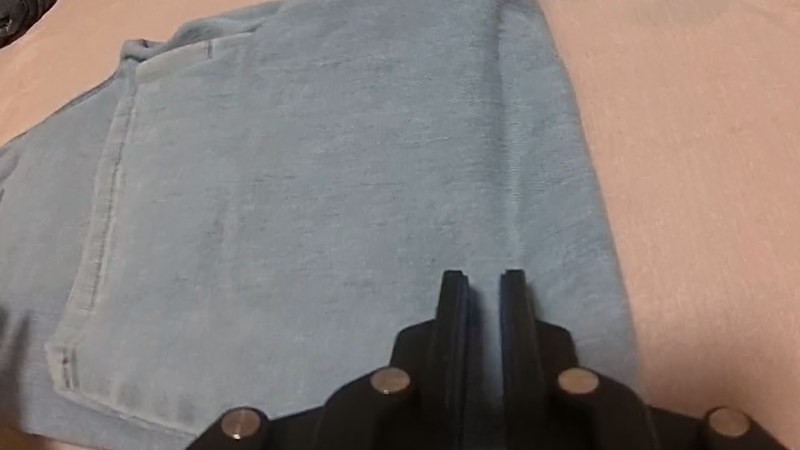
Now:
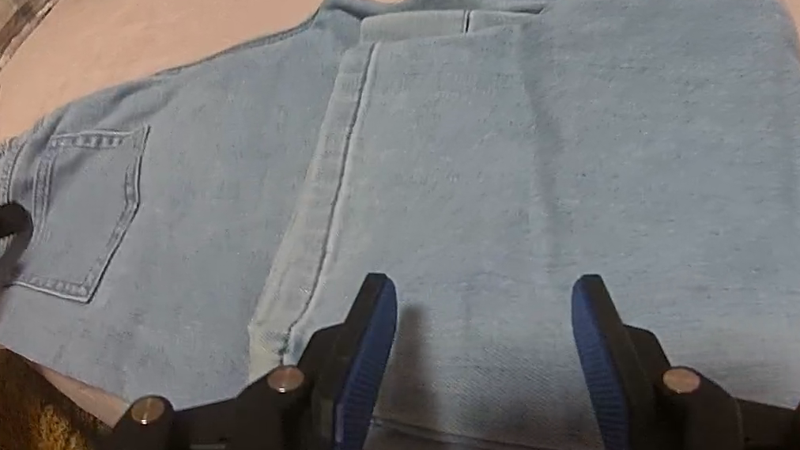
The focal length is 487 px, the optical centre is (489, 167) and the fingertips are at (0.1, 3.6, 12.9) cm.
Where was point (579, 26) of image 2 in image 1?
[279, 36]
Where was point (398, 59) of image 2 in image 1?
[153, 97]
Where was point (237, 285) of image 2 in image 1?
[50, 315]
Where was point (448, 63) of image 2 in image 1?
[185, 92]
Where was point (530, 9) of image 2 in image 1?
[259, 29]
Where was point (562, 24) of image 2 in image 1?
[266, 37]
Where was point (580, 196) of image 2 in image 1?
[255, 201]
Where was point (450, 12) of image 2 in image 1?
[196, 44]
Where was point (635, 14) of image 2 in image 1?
[331, 10]
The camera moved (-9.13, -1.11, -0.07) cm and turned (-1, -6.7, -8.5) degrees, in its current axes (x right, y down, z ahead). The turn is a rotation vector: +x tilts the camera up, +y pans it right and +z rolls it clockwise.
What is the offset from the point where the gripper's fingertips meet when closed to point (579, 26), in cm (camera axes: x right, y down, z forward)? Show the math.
Match in image 1: (279, 36)
Lens distortion: too large to triangulate
Depth: about 19.4 cm
Right of the camera: about 3.7 cm
Down from the camera: about -5.9 cm
Offset = (right, down, depth) - fingertips = (3.7, -5.9, 19.4) - (0.1, 3.6, 12.9) = (3.6, -9.5, 6.5) cm
Between the fingers? no
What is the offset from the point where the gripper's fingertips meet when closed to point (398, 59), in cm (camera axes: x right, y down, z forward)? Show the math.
Match in image 1: (153, 97)
Lens distortion: too large to triangulate
Depth: about 20.2 cm
Right of the camera: about -3.9 cm
Down from the camera: about -4.6 cm
Offset = (right, down, depth) - fingertips = (-3.9, -4.6, 20.2) - (0.1, 3.6, 12.9) = (-4.0, -8.2, 7.3) cm
Between the fingers? no
